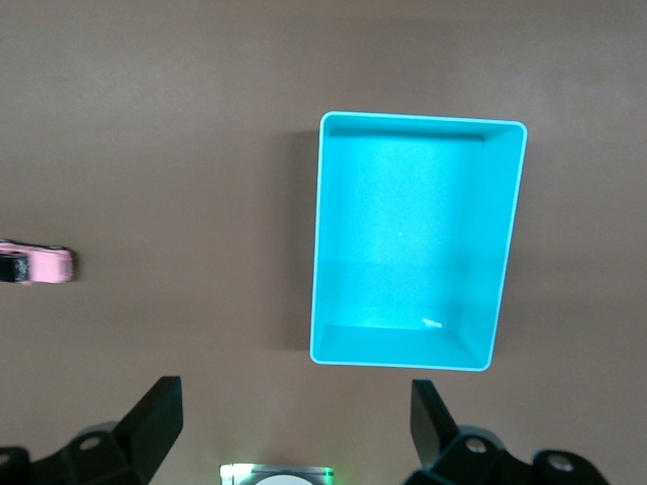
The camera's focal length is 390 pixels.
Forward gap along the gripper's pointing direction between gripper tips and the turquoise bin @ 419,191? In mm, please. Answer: Looks like 409 millimeters.
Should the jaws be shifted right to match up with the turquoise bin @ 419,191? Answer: yes
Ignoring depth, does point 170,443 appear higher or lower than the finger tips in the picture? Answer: Point 170,443 is lower in the picture.
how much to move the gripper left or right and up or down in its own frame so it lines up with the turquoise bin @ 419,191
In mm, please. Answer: Move the gripper 148 millimeters right and 88 millimeters up.
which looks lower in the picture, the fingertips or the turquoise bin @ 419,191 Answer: In the picture, the fingertips appear lower than the turquoise bin @ 419,191.
